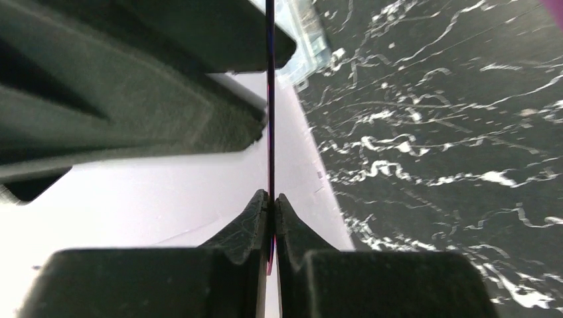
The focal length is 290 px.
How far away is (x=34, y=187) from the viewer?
16.3 centimetres

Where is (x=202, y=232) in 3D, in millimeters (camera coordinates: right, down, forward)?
(-144, 138, 556)

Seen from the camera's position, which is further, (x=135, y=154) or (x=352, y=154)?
(x=352, y=154)

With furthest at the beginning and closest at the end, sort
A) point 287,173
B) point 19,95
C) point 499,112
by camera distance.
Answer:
1. point 287,173
2. point 499,112
3. point 19,95

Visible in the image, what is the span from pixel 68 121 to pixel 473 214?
35.1 centimetres

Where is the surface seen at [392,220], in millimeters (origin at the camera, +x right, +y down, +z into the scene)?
(179, 91, 441)

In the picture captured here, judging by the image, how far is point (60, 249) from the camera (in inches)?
19.42

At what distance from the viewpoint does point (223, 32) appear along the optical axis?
10.4cm

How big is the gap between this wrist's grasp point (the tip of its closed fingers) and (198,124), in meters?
0.093

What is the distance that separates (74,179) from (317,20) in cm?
48.6

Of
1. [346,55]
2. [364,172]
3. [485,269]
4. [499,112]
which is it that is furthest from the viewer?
[364,172]

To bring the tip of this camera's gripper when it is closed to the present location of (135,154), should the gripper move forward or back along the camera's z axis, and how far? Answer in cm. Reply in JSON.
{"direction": "back", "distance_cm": 7.9}

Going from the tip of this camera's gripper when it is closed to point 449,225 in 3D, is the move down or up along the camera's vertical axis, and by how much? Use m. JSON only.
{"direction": "down", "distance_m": 0.058}

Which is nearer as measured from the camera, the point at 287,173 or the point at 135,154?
the point at 135,154

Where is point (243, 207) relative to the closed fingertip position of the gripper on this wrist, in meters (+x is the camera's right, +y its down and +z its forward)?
(-0.063, 0.075, 0.430)

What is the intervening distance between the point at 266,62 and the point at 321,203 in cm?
53.6

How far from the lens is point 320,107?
51.4 centimetres

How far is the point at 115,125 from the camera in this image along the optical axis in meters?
0.066

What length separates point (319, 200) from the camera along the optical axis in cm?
62.5

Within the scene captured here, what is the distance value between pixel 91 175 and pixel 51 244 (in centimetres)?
13.3

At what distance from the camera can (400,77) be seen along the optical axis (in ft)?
1.045

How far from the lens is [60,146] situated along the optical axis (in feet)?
0.241

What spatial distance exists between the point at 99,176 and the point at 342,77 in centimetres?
45.0

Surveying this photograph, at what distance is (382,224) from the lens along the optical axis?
469 millimetres

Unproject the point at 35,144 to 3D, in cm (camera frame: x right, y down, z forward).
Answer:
(-6.3, -0.5, 7.4)

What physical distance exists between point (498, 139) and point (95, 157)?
0.964 feet

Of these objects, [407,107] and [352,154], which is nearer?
[407,107]
